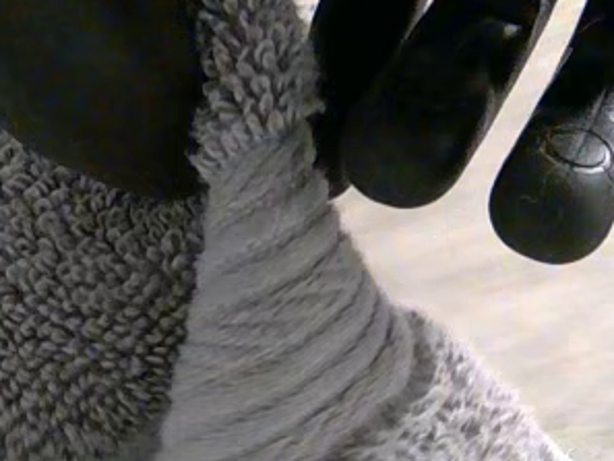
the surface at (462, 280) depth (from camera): 58.4 cm
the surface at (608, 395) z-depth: 57.8 cm
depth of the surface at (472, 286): 58.4 cm
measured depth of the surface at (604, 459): 55.6 cm
